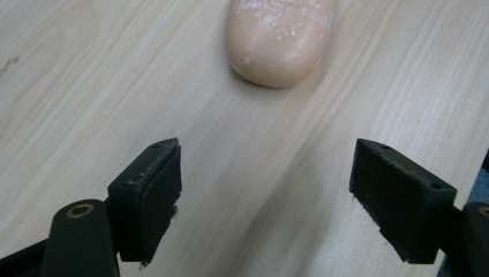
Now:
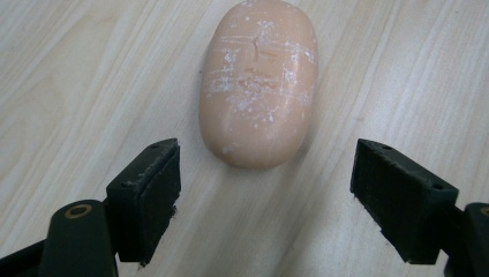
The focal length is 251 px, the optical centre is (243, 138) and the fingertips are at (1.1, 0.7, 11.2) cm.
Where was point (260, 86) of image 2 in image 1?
[286, 5]
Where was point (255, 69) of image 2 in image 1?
out of view
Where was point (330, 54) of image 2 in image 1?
[349, 1]
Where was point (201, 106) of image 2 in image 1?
[228, 24]
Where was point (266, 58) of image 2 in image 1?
out of view
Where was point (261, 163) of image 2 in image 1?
[279, 75]
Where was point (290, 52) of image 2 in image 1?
out of view
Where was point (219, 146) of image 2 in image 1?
[243, 55]
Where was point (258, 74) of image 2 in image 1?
out of view
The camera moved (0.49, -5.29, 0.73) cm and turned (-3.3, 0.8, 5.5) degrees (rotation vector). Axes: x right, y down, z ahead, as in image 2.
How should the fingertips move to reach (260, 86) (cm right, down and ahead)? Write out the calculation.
In image 1: (286, 5)
Lens distortion: small
Without the rotation = (286, 5) rotated by (3.3, -0.8, -5.5) degrees = (270, -17)
Disparity in y = -17 - 86 = -103 px
Pixels from centre = -17 - 138 = -155 px
Depth = (focal length * move down - pixels from centre * move ahead) / disparity = (251 * (-5.29) - (-155) * 0.73) / (-103) = (-1327.79 - (-113.15)) / (-103) = -1214.64 / (-103) = 11.8 cm
Right of the camera = (x - centre x) * depth / focal length = (260 - 243) * 11.8 / 251 = 0.8 cm
Down from the camera = (y - centre y) * depth / focal length = (86 - 138) * 11.8 / 251 = -2.4 cm
Offset = (right, down, depth) - fingertips = (0.8, -2.4, 11.8) - (1.1, 0.7, 11.2) = (-0.3, -3.1, 0.6) cm
Is that point where the fingertips would close? no
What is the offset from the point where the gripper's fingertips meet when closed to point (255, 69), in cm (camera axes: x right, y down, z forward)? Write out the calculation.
In image 1: out of view, so can't triangulate
Estimated depth ≈ 11.9 cm
Right of the camera = (x - centre x) * depth / focal length = (255 - 243) * 11.9 / 251 = 0.6 cm
Down from the camera = (y - centre y) * depth / focal length = (69 - 138) * 11.9 / 251 = -3.3 cm
Offset = (right, down, depth) - fingertips = (0.6, -3.3, 11.9) - (1.1, 0.7, 11.2) = (-0.5, -4.0, 0.7) cm
Is that point where the fingertips would close? no
